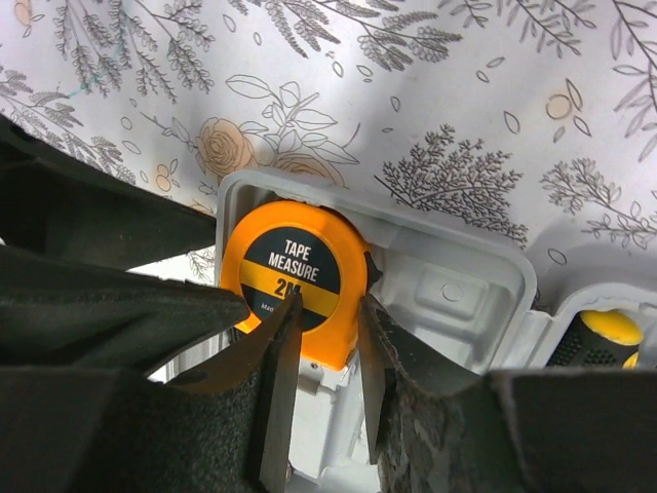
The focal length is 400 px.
Q1. Would the horizontal pixel coordinate of the centre be larger than that of the tool case at x=457, y=285? Format: JSON
A1. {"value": "no"}

Q2. Say the tool case at x=457, y=285 is blown leftward. Does it drift toward the middle or the edge of the image? Format: JSON
A2. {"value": "the middle"}

